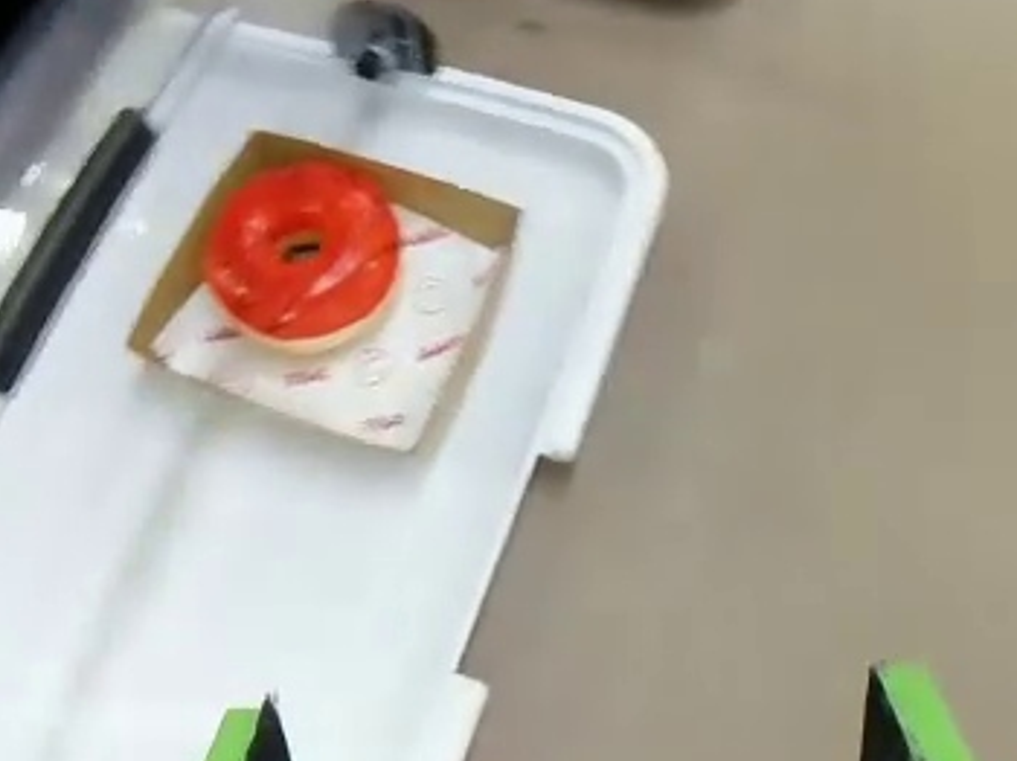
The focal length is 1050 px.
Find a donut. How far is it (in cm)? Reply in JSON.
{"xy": [303, 245], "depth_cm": 47.6}
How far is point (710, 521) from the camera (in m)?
0.452
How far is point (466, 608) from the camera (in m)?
0.411
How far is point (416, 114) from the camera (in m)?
0.516
